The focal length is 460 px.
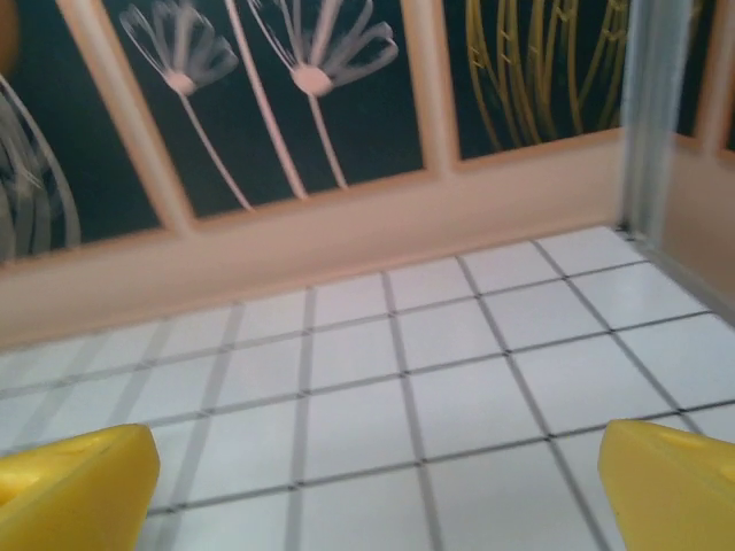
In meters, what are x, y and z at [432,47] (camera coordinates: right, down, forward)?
(0.074, -0.264, 0.511)

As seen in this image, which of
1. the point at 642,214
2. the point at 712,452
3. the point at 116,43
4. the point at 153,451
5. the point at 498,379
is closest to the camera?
the point at 712,452

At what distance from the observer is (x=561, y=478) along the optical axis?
1.039 feet

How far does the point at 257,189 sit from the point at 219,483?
35.1cm

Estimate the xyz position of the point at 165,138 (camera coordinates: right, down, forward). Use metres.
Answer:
(-0.242, -0.171, 0.543)

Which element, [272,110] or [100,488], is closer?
[100,488]

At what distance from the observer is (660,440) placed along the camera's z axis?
0.255ft

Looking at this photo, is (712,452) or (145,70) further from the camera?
(145,70)

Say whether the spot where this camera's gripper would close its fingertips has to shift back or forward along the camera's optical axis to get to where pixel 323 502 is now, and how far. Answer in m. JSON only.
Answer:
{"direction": "forward", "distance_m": 0.245}

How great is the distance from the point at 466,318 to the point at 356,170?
23.4 cm

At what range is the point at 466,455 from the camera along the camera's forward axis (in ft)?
1.14

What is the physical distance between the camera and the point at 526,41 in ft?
1.69

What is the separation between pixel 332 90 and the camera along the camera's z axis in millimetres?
527

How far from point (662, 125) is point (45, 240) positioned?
79.4cm

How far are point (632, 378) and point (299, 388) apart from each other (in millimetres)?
298

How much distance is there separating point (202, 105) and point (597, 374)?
1.652 ft

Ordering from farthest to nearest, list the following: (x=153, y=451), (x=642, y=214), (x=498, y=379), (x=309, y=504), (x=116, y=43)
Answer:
(x=642, y=214), (x=116, y=43), (x=498, y=379), (x=309, y=504), (x=153, y=451)

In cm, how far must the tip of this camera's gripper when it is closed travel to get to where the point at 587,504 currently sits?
27.6

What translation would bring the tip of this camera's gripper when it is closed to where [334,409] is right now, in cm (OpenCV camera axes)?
(-3.2, 8.3, 32.2)

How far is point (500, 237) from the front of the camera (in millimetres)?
618

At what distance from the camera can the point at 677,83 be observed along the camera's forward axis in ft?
1.67

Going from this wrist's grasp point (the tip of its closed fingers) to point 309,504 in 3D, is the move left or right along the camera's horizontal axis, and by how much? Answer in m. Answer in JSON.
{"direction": "left", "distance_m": 0.045}

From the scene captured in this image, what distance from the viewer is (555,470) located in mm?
322

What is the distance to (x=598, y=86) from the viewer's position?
1.781 ft

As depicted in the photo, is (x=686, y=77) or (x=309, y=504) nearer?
(x=309, y=504)

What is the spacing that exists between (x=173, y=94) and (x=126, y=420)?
36.3cm

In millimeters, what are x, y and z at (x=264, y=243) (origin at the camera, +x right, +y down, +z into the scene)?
(-138, -49, 613)
